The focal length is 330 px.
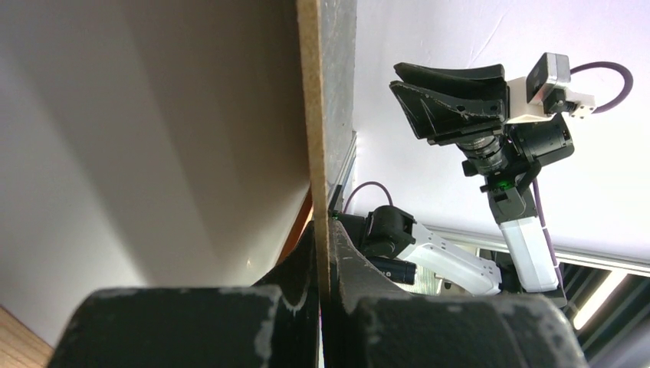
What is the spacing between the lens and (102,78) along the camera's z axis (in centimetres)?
13.1

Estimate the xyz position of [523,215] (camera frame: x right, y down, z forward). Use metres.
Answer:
(0.275, 0.042, 0.470)

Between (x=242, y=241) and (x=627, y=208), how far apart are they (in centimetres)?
94.2

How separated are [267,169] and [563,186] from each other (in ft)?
2.59

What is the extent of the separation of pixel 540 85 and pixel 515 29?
1.229ft

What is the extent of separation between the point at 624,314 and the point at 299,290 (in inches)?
146.21

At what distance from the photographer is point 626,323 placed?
2.67 m

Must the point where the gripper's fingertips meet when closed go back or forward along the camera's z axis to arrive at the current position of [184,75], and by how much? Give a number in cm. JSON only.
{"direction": "forward", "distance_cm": 3.0}

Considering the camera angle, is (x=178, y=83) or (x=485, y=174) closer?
(x=178, y=83)

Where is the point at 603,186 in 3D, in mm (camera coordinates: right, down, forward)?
(642, 3, 773)

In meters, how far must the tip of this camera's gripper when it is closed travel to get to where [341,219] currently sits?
0.47

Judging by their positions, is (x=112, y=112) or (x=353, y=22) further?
(x=353, y=22)

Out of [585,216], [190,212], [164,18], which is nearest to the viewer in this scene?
[164,18]

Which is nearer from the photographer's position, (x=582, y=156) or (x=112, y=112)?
(x=112, y=112)

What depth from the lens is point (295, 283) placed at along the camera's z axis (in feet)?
0.26

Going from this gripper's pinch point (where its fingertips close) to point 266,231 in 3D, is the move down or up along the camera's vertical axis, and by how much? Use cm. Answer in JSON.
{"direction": "down", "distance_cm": 2.7}

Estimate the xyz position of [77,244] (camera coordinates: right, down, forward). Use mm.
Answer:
(-100, 23, 130)

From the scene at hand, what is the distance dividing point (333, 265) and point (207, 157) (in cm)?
14.9

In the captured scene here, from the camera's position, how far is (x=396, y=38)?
2.244ft

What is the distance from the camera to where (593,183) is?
30.52 inches

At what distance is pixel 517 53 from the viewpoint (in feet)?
2.14

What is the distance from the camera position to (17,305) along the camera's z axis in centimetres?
11.2

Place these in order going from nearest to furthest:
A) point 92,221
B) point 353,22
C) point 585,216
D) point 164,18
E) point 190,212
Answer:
point 92,221 → point 164,18 → point 190,212 → point 353,22 → point 585,216

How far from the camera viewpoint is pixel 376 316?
35 mm

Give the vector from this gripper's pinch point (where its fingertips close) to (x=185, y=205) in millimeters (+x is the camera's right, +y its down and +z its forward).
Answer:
(-84, -6, 46)

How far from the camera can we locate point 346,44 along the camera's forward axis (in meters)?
0.58

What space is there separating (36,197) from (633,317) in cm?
370.7
